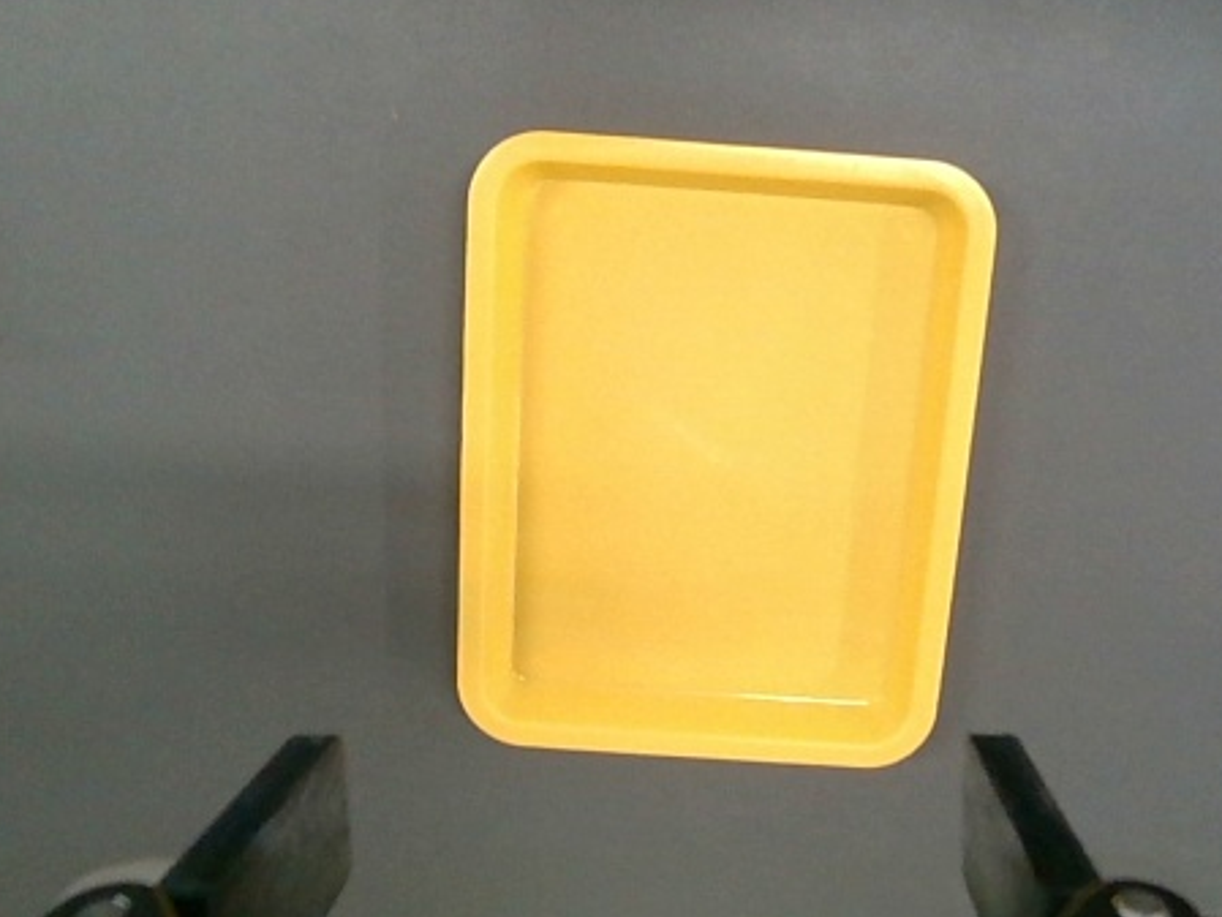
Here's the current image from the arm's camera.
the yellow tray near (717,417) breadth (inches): 10
